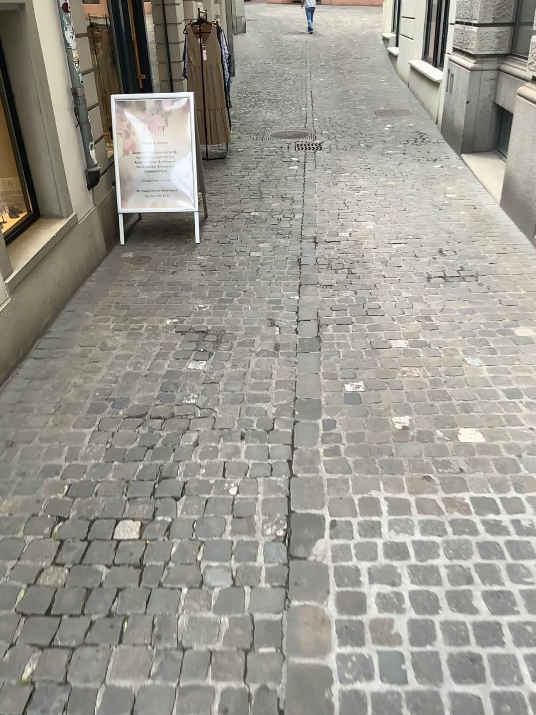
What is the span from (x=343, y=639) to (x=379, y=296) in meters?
2.43

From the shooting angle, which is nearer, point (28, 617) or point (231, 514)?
point (28, 617)

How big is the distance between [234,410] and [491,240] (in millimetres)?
2950

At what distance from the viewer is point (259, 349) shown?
10.5 ft

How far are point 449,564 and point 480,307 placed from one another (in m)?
2.03

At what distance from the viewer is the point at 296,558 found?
193 centimetres

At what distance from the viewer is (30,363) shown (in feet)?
10.1

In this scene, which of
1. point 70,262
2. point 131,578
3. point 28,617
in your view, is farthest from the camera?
point 70,262

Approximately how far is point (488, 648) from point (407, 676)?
0.81 feet

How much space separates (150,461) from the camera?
7.86 ft

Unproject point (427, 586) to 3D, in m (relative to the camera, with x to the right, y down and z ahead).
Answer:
(0.49, 0.72, 1.81)

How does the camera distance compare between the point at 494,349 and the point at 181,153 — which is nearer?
the point at 494,349

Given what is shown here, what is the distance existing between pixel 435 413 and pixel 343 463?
54cm

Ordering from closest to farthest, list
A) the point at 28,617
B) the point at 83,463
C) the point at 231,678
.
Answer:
the point at 231,678, the point at 28,617, the point at 83,463

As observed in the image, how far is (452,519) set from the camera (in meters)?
2.04

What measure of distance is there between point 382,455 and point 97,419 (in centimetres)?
125

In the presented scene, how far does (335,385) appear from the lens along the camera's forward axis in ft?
9.36

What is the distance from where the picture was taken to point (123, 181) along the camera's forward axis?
484 centimetres

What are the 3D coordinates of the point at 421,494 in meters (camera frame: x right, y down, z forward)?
(0.56, 0.52, 2.15)

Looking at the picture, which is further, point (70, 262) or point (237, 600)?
point (70, 262)

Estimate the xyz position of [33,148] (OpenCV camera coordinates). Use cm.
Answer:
(-147, -127, 373)

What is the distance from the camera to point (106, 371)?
9.90 feet

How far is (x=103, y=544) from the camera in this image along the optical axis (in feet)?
6.58
